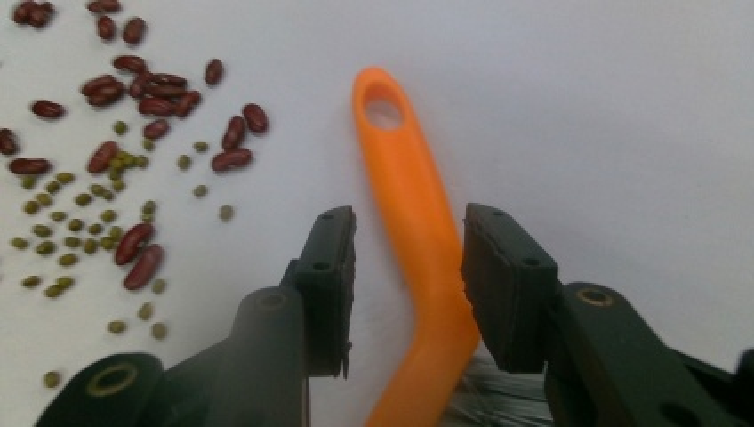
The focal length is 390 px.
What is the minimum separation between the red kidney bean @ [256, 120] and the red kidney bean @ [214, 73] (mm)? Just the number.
24
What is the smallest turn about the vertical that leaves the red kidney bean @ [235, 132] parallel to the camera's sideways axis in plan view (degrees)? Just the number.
77
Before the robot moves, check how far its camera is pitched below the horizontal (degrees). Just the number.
65
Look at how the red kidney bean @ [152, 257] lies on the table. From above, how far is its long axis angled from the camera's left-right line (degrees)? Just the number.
66
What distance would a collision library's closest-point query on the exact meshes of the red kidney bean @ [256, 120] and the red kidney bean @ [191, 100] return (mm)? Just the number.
23
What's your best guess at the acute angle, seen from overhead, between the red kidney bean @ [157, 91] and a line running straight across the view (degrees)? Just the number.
3
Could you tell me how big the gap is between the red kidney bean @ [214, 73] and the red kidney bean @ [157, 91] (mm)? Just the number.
10
